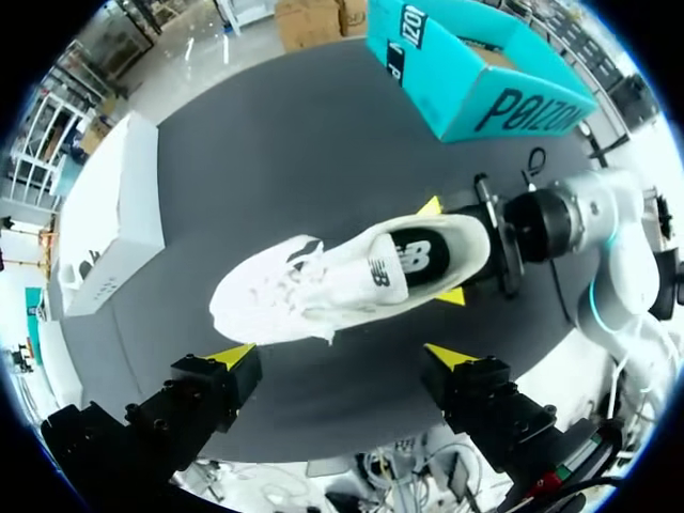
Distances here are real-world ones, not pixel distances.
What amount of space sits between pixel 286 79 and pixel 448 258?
0.39 meters

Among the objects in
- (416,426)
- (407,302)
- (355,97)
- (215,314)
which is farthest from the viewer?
(355,97)

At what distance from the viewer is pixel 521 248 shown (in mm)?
190

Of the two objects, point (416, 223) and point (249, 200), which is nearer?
point (416, 223)

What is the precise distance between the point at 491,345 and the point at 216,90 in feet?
2.13

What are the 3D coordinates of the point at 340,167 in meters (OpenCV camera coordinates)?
(-0.003, -0.123, 0.275)

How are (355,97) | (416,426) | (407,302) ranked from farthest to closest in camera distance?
(355,97) → (416,426) → (407,302)

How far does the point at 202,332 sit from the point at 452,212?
1.183 ft

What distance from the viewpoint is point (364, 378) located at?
0.843ft

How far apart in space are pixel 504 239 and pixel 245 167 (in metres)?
0.34

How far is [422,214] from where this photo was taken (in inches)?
9.19

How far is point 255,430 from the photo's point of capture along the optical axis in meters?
0.26

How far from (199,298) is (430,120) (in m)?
0.42

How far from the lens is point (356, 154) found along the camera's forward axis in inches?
10.84

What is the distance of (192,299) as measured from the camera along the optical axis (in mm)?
270

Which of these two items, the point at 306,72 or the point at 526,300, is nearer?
the point at 526,300

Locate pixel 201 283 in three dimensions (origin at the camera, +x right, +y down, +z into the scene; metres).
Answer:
(-0.198, 0.030, 0.271)

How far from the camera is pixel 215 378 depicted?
6.3 centimetres

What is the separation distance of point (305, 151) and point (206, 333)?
0.29 m

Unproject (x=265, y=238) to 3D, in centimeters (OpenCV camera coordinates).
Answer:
(-9.7, -3.0, 27.2)

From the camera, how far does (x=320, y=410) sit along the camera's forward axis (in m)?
0.26

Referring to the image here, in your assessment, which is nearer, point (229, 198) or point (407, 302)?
point (407, 302)

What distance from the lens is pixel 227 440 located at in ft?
0.84
